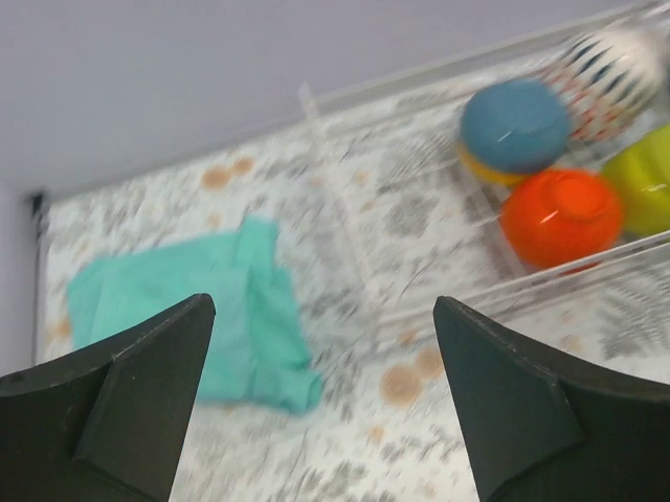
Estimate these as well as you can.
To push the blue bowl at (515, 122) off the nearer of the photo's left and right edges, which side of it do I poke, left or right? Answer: left
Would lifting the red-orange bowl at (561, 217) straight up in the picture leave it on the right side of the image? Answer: yes
